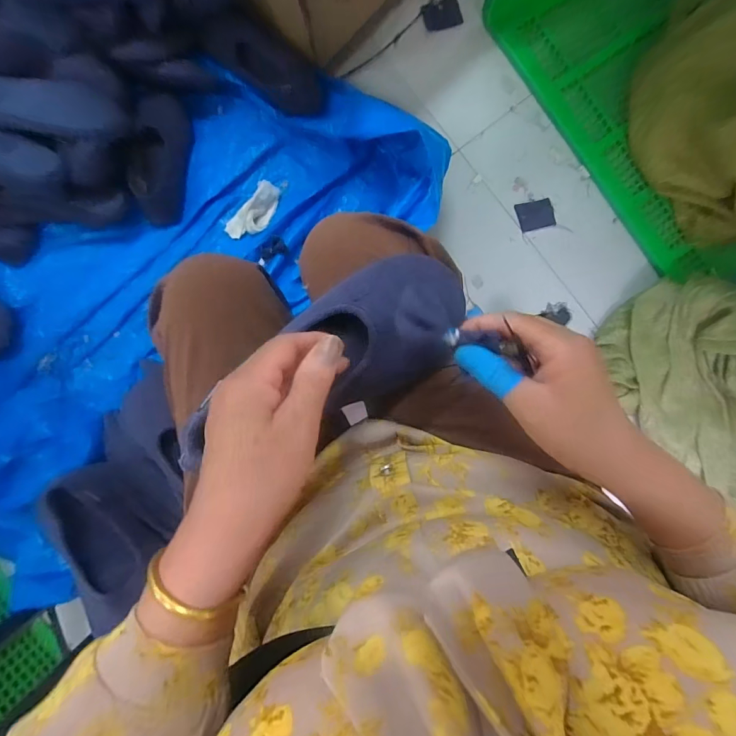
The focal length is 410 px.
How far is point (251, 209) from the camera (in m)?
0.789
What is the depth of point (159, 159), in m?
0.754
